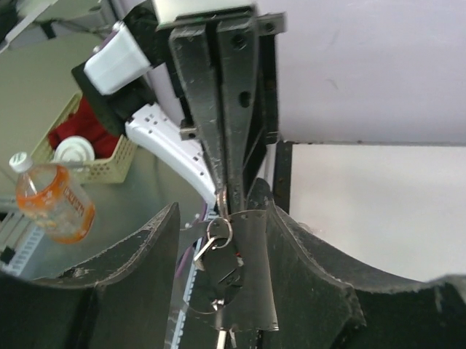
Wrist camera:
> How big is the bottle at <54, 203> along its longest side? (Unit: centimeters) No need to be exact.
Around 19cm
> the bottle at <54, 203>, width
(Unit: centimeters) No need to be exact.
Around 10cm
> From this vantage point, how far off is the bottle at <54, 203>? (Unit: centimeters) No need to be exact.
Around 53cm
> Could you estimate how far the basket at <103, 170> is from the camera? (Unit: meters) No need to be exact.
Around 0.68m
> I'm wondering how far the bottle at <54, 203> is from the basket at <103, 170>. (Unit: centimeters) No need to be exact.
Around 16cm
